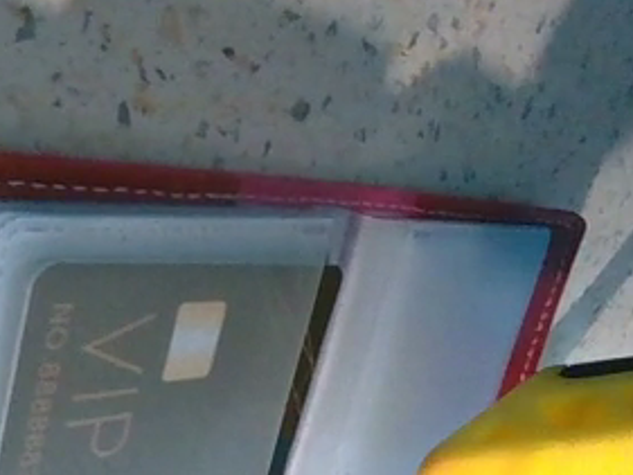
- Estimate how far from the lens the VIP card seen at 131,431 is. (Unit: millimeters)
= 109
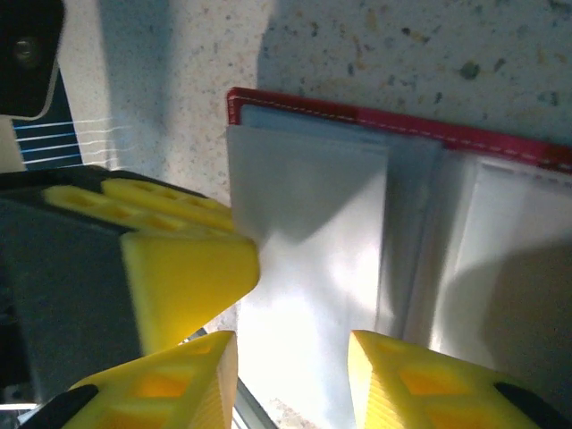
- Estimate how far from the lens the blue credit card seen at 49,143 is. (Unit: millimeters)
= 568
